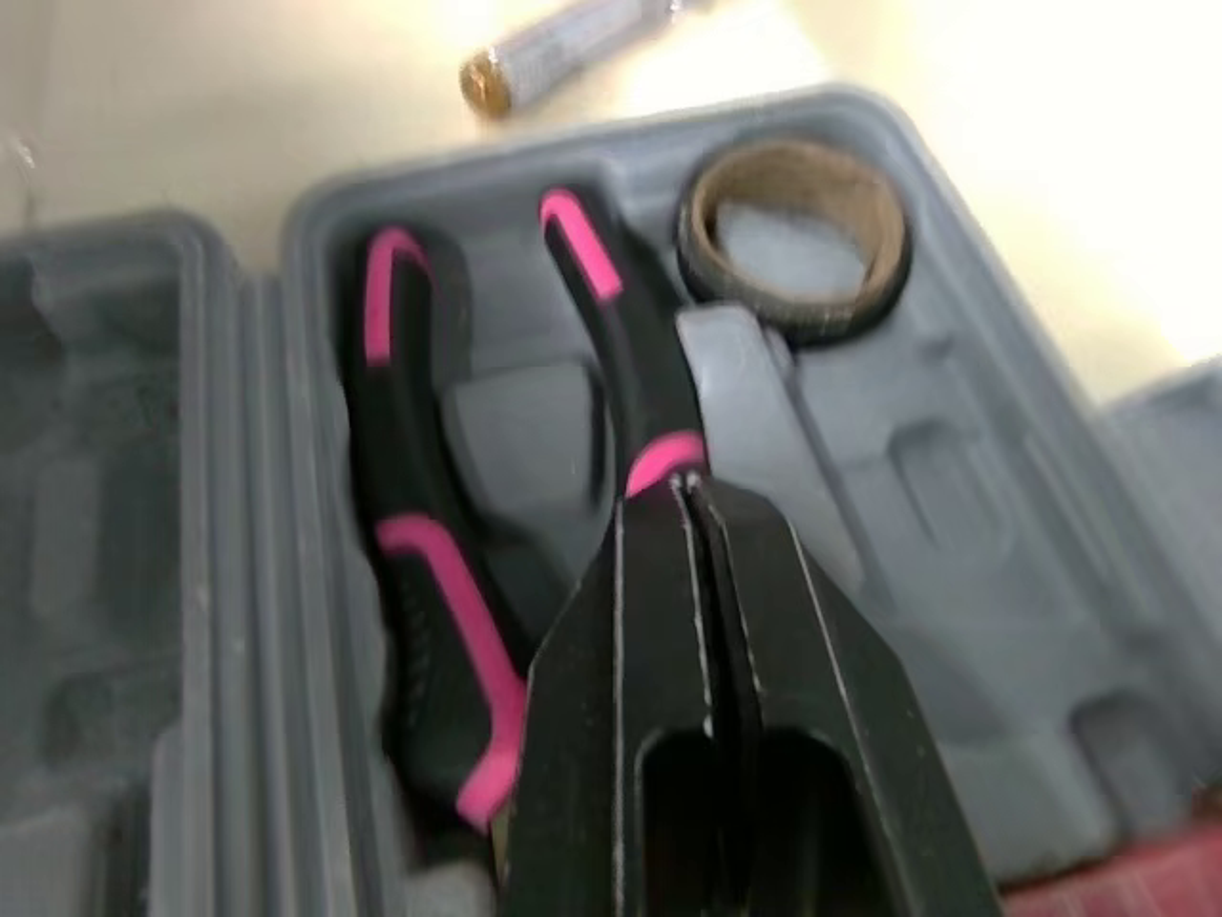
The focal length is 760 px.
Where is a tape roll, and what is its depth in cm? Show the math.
Location: (795, 176)
Opposite edges: (691, 189), (903, 286)
Apparent size = √((903 - 691)² + (286 - 189)²) = 233 px
Physical size ≈ 4.1 cm
Depth = focal length × physical size / apparent size = 760 × 4.1 / 233 = 13.4 cm
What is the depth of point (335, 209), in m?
0.134
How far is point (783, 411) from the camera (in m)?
0.116
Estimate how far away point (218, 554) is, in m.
0.107
